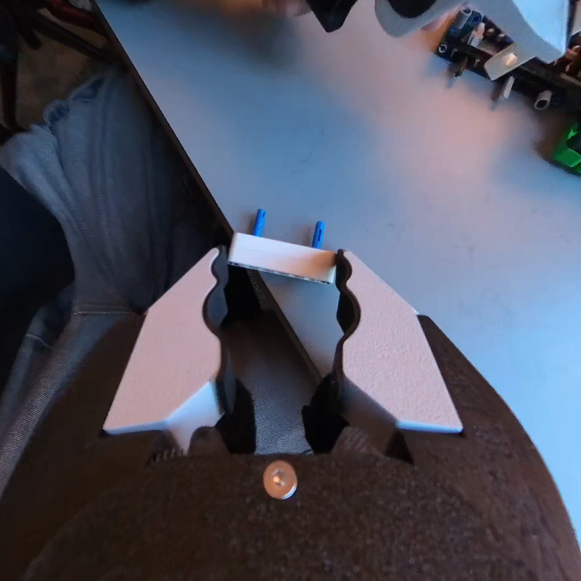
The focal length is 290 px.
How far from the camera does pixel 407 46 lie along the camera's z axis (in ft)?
0.63

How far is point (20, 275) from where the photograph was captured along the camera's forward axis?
0.693ft

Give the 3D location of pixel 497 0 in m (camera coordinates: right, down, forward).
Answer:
(0.072, -0.101, 0.098)

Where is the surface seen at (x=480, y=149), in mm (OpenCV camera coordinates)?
(119, -89, 179)

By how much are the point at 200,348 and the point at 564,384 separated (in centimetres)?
18.5

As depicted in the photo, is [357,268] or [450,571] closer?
[450,571]

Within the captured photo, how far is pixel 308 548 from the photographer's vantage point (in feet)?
0.14

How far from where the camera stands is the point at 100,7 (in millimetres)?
176

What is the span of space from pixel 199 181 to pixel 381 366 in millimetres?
145

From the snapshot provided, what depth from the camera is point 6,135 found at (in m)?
0.53

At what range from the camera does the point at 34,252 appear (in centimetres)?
22.5

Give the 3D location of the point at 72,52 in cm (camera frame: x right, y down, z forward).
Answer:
(-78.1, -85.6, 97.9)

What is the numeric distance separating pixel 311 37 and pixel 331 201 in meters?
0.12

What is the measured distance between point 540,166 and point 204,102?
0.696ft

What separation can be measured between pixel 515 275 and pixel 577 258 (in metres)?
0.04

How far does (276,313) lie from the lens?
0.510ft

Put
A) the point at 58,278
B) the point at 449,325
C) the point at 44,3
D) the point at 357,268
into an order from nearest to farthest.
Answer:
the point at 357,268 < the point at 449,325 < the point at 58,278 < the point at 44,3

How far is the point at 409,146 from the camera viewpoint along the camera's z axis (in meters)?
0.17

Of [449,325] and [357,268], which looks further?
[449,325]

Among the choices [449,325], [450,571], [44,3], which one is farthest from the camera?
[44,3]

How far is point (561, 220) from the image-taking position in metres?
0.17

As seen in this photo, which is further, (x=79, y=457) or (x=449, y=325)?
(x=449, y=325)

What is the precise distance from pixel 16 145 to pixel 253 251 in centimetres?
31.6
